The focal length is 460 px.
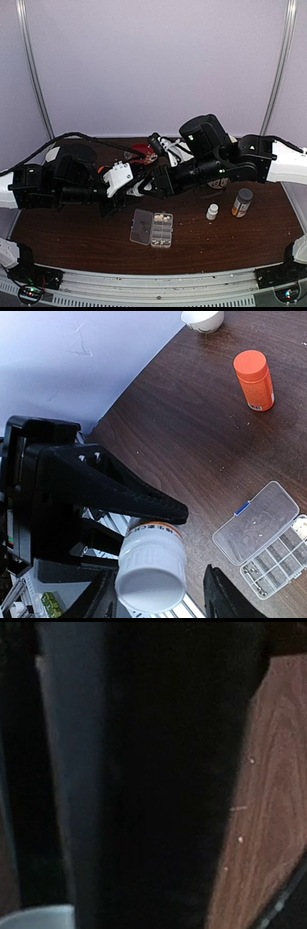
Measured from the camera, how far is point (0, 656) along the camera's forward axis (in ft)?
0.257

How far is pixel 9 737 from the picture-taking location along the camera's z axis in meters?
0.079

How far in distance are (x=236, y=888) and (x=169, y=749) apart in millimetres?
344

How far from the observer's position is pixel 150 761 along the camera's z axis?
0.105ft

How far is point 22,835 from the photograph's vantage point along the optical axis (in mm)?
81

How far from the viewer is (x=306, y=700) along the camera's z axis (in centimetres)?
48.2

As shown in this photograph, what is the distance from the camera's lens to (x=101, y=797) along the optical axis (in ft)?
0.109

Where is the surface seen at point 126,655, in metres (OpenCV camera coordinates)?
(-0.002, -0.008, 0.029)

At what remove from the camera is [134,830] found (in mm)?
34

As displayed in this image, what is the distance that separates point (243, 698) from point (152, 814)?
0.011 metres

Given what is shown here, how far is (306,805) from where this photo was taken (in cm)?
39.8

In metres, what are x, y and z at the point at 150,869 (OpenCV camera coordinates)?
(0.000, 0.007, 0.036)

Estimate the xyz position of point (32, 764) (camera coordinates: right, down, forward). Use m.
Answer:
(-0.022, -0.002, 0.082)

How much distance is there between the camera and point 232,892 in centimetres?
35.4
